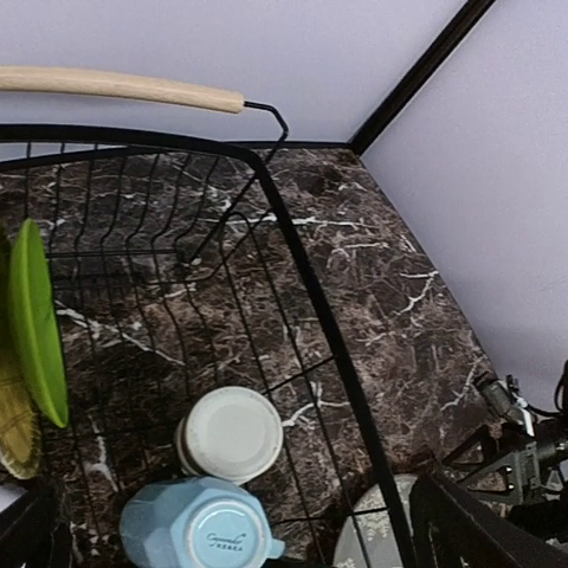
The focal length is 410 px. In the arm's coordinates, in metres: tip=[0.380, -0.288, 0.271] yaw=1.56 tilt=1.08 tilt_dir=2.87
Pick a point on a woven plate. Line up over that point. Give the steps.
Woven plate: at (7, 413)
Where the gripper would land: (109, 514)
Gap right in the image ≈ -0.079 m
Gap up in the image ≈ 0.045 m
Image right, in the arm's axes = (cos(yaw), sin(yaw)) = (cos(1.56), sin(1.56)) = (0.011, 1.000)
Image up, in the arm's axes = (-sin(yaw), cos(yaw)) = (-1.000, 0.011)
Move = gap right * image right + gap up * image up = -0.079 * (0.011, 1.000) + 0.045 * (-1.000, 0.011) = (-0.046, -0.079) m
New position = tip + move = (0.380, -0.288) + (-0.046, -0.079) = (0.334, -0.367) m
Distance to move = sqrt((-0.046)^2 + (-0.079)^2) = 0.091 m
Lined up before moving (within 0.02 m)? 0.091 >= 0.02, so no
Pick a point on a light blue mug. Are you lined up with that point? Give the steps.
Light blue mug: at (193, 521)
Where the gripper would land: (109, 514)
Gap right in the image ≈ 0.027 m
Gap up in the image ≈ -0.003 m
Image right, in the arm's axes = (cos(yaw), sin(yaw)) = (cos(1.56), sin(1.56)) = (0.011, 1.000)
Image up, in the arm's axes = (-sin(yaw), cos(yaw)) = (-1.000, 0.011)
Move = gap right * image right + gap up * image up = 0.027 * (0.011, 1.000) + (-0.003) * (-1.000, 0.011) = (0.003, 0.027) m
New position = tip + move = (0.380, -0.288) + (0.003, 0.027) = (0.383, -0.261) m
Distance to move = sqrt(0.003^2 + 0.027^2) = 0.027 m
Lined up (within 0.02 m)? 0.027 >= 0.02, so no
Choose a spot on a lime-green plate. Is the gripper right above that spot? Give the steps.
Lime-green plate: at (33, 316)
Where the gripper would land: (109, 514)
Gap right in the image ≈ -0.073 m
Gap up in the image ≈ 0.097 m
Image right, in the arm's axes = (cos(yaw), sin(yaw)) = (cos(1.56), sin(1.56)) = (0.011, 1.000)
Image up, in the arm's axes = (-sin(yaw), cos(yaw)) = (-1.000, 0.011)
Move = gap right * image right + gap up * image up = -0.073 * (0.011, 1.000) + 0.097 * (-1.000, 0.011) = (-0.098, -0.072) m
New position = tip + move = (0.380, -0.288) + (-0.098, -0.072) = (0.282, -0.360) m
Distance to move = sqrt((-0.098)^2 + (-0.072)^2) = 0.122 m
Lined up (within 0.02 m)? 0.122 >= 0.02, so no
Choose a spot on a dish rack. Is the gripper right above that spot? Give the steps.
Dish rack: at (188, 295)
Where the gripper would land: (109, 514)
Gap right in the image ≈ 0.058 m
Gap up in the image ≈ 0.225 m
Image right, in the arm's axes = (cos(yaw), sin(yaw)) = (cos(1.56), sin(1.56)) = (0.011, 1.000)
Image up, in the arm's axes = (-sin(yaw), cos(yaw)) = (-1.000, 0.011)
Move = gap right * image right + gap up * image up = 0.058 * (0.011, 1.000) + 0.225 * (-1.000, 0.011) = (-0.224, 0.060) m
New position = tip + move = (0.380, -0.288) + (-0.224, 0.060) = (0.156, -0.228) m
Distance to move = sqrt((-0.224)^2 + 0.060^2) = 0.232 m
Lined up (within 0.02 m)? 0.232 >= 0.02, so no
